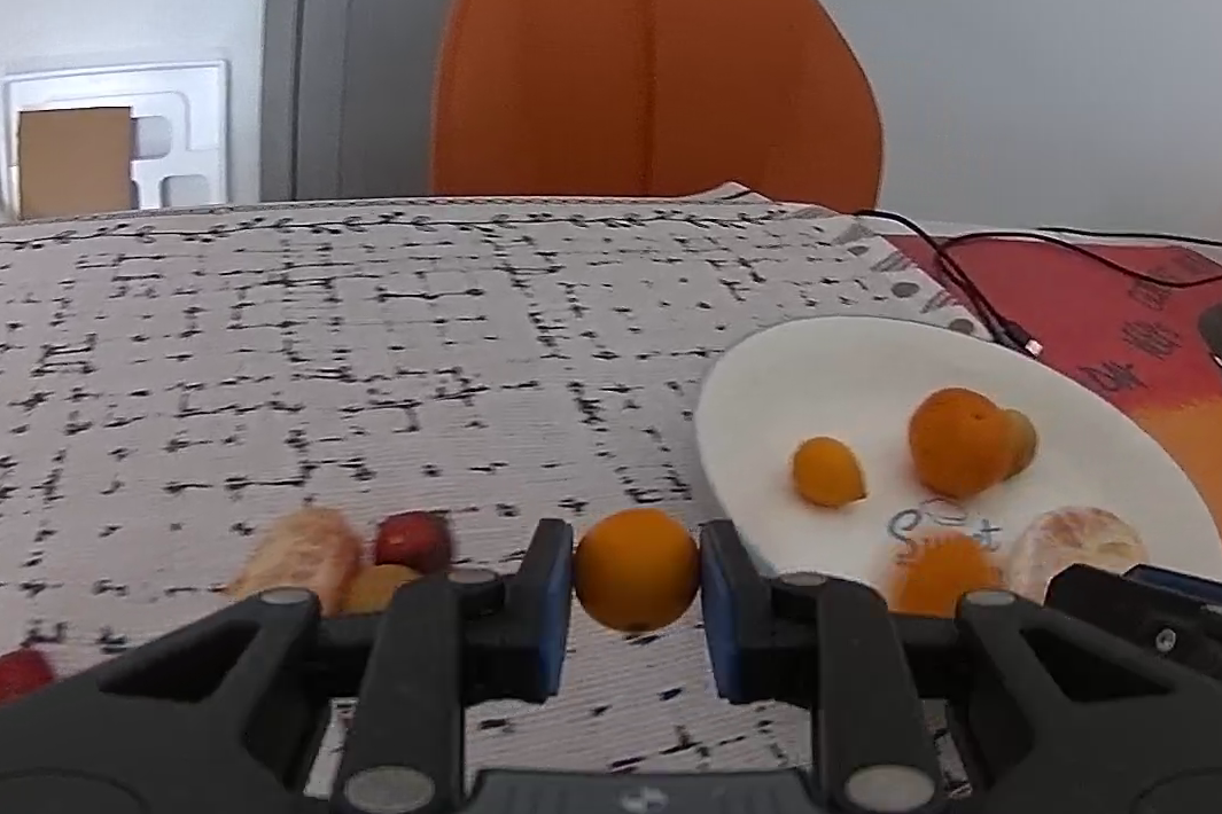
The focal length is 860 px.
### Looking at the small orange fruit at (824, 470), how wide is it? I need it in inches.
1.0 inches

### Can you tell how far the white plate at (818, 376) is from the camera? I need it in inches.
13.2 inches

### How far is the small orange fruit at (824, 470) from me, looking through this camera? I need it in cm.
29.0 centimetres

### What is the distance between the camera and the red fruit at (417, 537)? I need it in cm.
22.9 centimetres

